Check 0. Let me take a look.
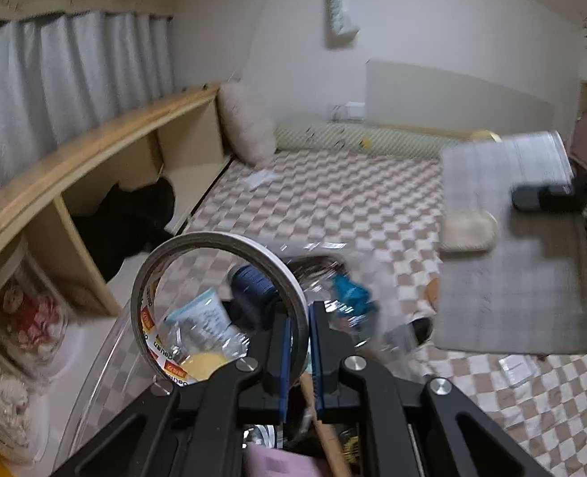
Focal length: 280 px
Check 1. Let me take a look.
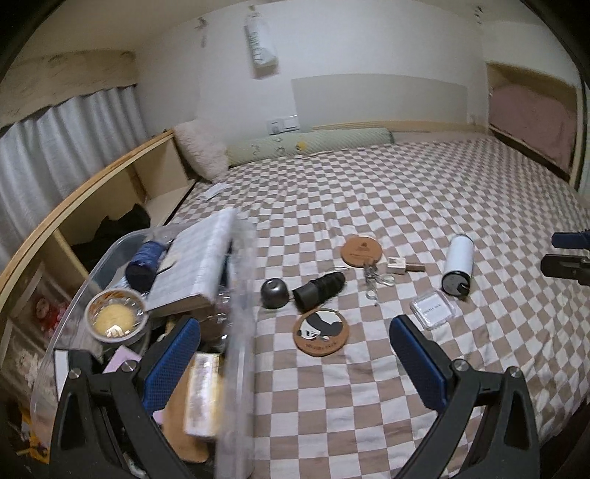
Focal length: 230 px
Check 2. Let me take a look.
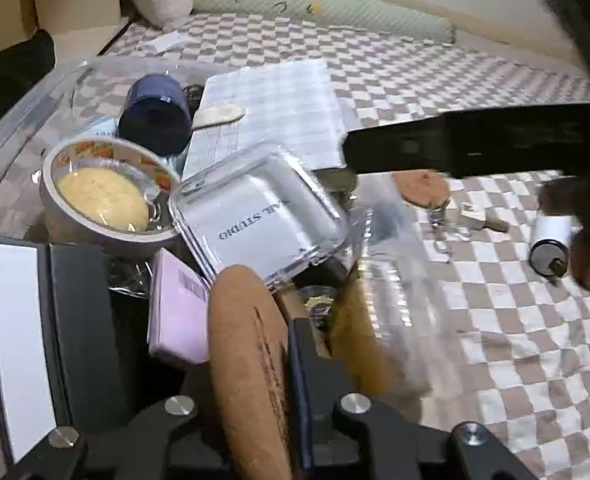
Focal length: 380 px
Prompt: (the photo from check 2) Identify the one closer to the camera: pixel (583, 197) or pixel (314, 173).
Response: pixel (583, 197)

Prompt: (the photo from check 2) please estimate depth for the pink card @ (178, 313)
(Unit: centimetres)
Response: 13.6 cm

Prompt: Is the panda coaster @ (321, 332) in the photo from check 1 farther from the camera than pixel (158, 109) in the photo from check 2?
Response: yes

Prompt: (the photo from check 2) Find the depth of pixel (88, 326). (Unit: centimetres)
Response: 11.5 cm

